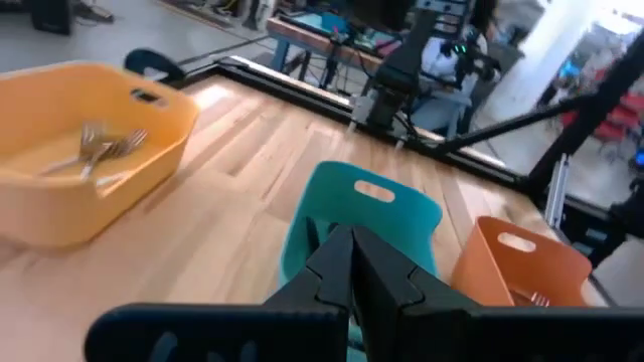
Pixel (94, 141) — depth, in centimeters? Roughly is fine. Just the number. 36
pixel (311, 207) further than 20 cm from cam Yes.
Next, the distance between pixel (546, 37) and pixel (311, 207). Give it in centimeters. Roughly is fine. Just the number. 559
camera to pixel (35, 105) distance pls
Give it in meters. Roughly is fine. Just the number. 0.31
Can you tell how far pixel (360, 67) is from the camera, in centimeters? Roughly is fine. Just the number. 165
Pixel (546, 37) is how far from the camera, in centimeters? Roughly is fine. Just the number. 451
